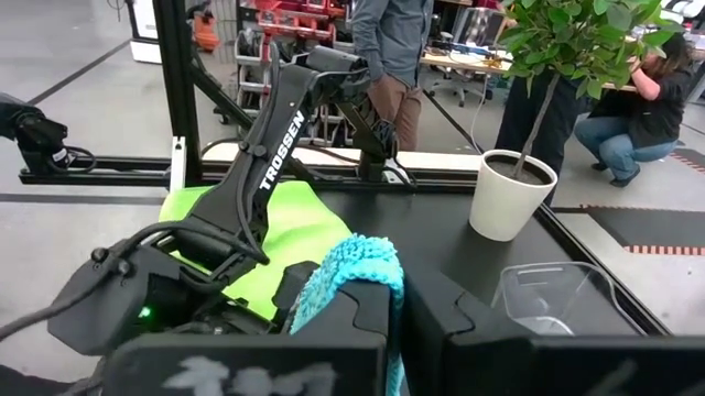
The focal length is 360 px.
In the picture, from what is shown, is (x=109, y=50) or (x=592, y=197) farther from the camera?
(x=109, y=50)

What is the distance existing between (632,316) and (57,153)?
988 millimetres

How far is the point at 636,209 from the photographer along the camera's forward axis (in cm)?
250.0

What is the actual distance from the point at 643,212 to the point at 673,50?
1101 mm

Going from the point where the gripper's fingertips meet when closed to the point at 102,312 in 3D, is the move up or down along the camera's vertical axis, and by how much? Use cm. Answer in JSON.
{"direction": "down", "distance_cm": 6.0}

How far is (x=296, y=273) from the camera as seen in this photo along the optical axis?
0.936 feet

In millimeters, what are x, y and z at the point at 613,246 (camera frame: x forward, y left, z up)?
(2108, -1555, -288)

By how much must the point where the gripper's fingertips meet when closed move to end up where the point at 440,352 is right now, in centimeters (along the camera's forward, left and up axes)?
(-4.7, -0.5, -0.8)

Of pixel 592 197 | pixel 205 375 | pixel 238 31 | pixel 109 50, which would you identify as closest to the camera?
pixel 205 375

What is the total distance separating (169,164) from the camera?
2.245ft

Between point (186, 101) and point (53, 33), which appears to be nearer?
point (186, 101)

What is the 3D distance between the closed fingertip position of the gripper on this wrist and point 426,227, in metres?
0.581

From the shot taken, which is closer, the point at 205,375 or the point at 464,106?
the point at 205,375

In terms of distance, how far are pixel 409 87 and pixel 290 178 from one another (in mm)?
1076

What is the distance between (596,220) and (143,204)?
260.0 centimetres

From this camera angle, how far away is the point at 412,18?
146.2cm

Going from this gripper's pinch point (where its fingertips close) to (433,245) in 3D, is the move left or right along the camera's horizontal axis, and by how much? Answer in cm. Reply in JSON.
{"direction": "right", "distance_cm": 13.3}

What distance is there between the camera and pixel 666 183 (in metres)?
2.910

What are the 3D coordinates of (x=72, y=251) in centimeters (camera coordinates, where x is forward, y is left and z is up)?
(51.0, 40.5, -7.6)

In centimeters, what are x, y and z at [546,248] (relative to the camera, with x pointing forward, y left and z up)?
(67.4, -37.0, -9.4)

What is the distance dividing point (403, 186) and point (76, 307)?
1.976ft

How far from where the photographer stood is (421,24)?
4.919 feet

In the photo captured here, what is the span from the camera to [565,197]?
99.13 inches

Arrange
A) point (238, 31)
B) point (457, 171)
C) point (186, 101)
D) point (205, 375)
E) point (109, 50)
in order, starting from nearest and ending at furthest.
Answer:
point (205, 375) → point (186, 101) → point (457, 171) → point (238, 31) → point (109, 50)

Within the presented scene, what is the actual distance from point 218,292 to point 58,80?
3.517 meters

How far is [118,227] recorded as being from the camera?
0.559 m

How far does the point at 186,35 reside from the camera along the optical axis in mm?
523
